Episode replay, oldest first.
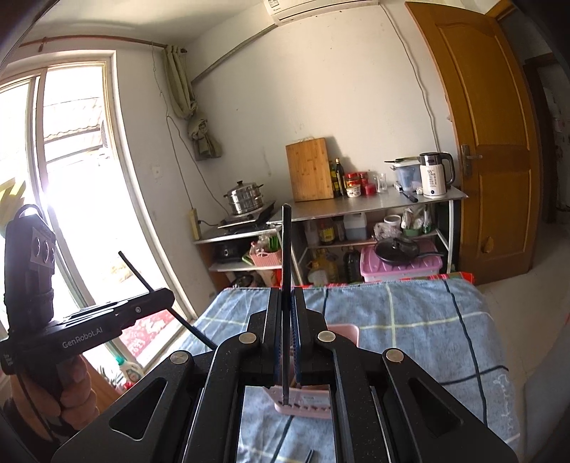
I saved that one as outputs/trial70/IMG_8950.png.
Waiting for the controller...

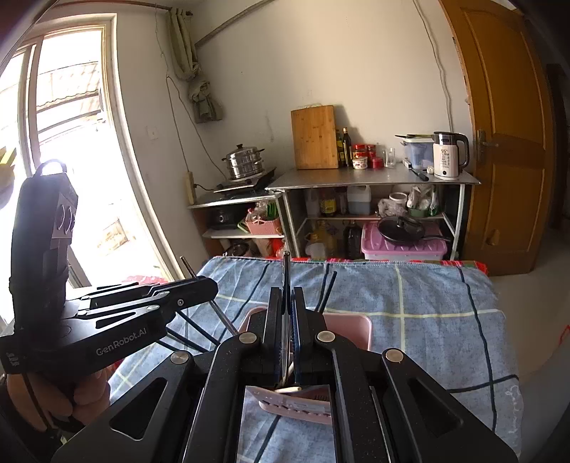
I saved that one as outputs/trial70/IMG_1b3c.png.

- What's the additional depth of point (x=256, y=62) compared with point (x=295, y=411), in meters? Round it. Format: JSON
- {"answer_m": 1.0}
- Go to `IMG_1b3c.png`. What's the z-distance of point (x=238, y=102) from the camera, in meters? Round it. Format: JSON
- {"answer_m": 1.4}
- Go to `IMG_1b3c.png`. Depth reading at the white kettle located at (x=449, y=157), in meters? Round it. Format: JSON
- {"answer_m": 0.8}
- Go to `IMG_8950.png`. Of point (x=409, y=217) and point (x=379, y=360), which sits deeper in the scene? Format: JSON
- {"answer": "point (x=409, y=217)"}
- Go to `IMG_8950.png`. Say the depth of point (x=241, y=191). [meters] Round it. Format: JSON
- {"answer_m": 1.5}
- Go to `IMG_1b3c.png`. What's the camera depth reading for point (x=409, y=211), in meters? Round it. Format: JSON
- {"answer_m": 1.3}
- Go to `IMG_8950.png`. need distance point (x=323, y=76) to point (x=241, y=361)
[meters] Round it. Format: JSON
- {"answer_m": 1.7}
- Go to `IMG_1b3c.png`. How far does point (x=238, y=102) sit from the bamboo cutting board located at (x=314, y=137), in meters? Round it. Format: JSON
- {"answer_m": 0.7}
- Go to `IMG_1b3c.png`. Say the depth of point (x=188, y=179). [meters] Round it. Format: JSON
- {"answer_m": 1.4}
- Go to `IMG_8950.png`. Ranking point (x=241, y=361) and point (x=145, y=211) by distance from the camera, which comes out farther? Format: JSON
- {"answer": "point (x=145, y=211)"}
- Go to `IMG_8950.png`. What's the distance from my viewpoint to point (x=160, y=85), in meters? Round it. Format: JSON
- {"answer_m": 1.2}
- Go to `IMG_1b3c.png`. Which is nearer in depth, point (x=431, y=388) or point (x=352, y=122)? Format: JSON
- {"answer": "point (x=431, y=388)"}
